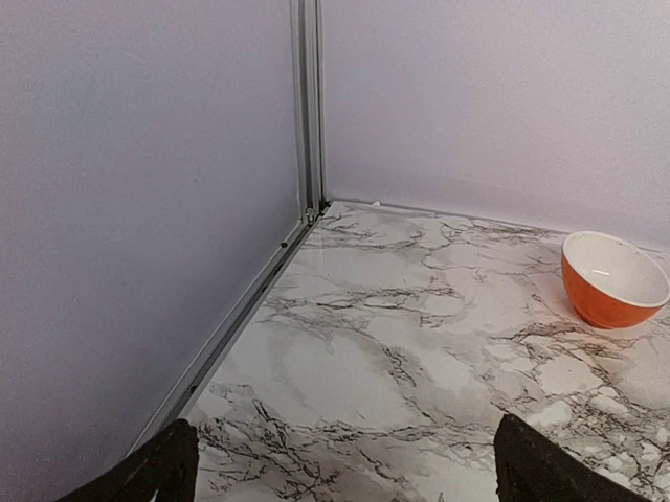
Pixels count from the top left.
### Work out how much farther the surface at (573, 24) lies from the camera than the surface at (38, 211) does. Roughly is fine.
About 16 cm.

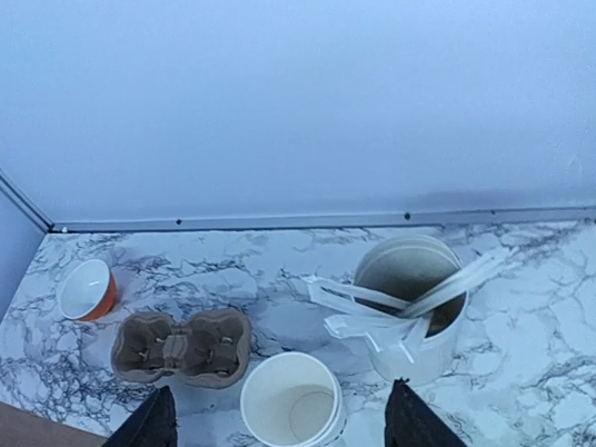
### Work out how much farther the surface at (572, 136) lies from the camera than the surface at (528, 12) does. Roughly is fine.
About 10 cm.

